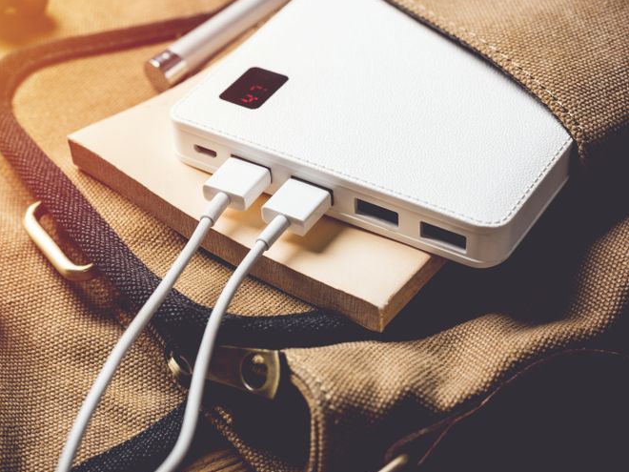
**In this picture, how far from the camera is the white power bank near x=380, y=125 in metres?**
0.22 m

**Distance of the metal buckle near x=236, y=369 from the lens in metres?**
0.21 m

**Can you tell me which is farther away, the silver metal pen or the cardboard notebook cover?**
The silver metal pen

